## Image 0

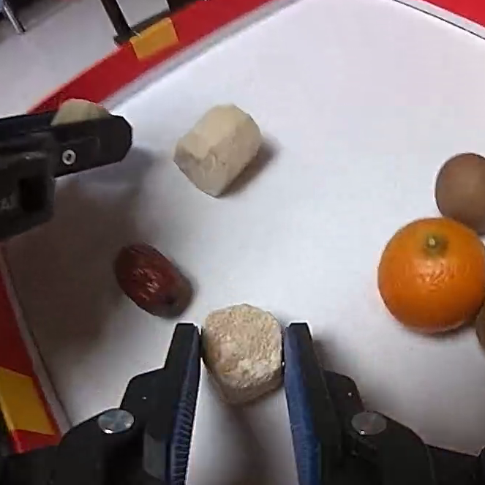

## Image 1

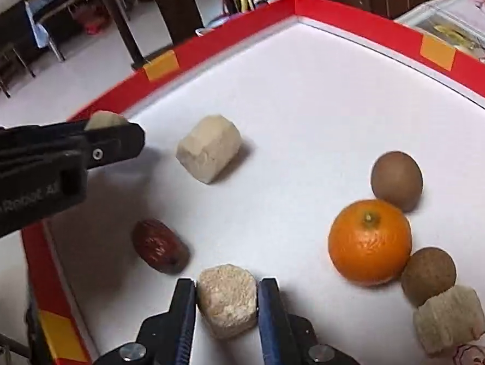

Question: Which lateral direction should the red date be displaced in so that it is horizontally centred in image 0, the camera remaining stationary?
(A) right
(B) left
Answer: A

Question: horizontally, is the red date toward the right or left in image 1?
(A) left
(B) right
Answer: A

